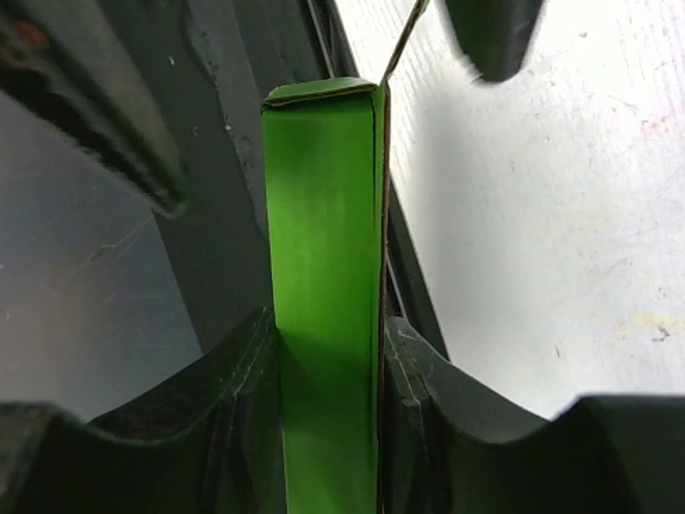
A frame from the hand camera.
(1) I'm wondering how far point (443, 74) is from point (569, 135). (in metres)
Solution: Around 0.067 m.
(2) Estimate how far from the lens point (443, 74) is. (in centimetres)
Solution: About 26.9 cm.
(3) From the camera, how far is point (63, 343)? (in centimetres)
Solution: 39.7 cm, roughly.
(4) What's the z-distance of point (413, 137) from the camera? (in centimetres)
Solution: Its depth is about 28.2 cm.
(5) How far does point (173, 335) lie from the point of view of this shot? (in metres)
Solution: Around 0.364 m.
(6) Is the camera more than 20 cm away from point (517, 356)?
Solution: yes
